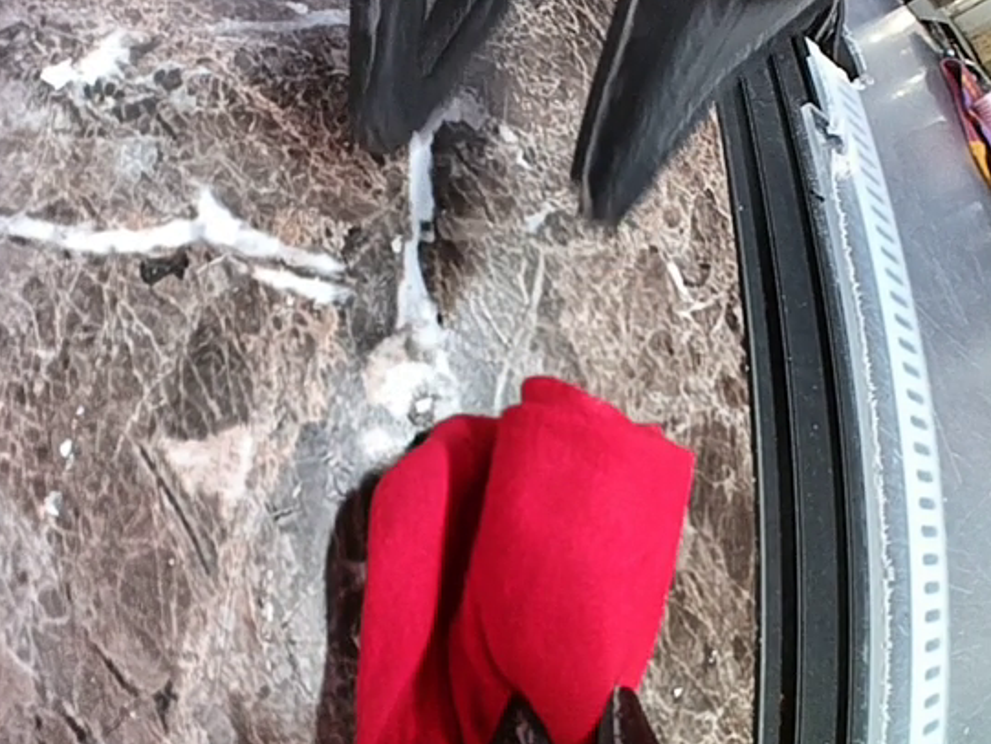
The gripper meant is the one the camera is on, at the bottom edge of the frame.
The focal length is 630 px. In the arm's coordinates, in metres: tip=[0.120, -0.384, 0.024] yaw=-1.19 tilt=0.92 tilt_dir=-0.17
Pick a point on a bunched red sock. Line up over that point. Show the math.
Bunched red sock: at (537, 563)
Going straight down, the gripper lands at: (518, 696)
Offset right in the picture ≈ -0.012 m, after correcting for the viewing angle (in raw pixels, the point is right of the landing spot)
Offset up in the picture ≈ 0.024 m
Picture right, in the arm's axes = (cos(yaw), sin(yaw)) = (cos(-1.19), sin(-1.19)) = (0.372, -0.928)
Picture up, in the arm's axes = (-sin(yaw), cos(yaw)) = (0.928, 0.372)
Move = offset right × picture right + offset up × picture up = -0.012 × (0.372, -0.928) + 0.024 × (0.928, 0.372) = (0.018, 0.020) m
New position = tip + move = (0.120, -0.384) + (0.018, 0.020) = (0.138, -0.364) m
Distance to move = √(0.018² + 0.020²) = 0.027 m
Already lined up (within 0.02 m)? 0.027 ≥ 0.02, so no
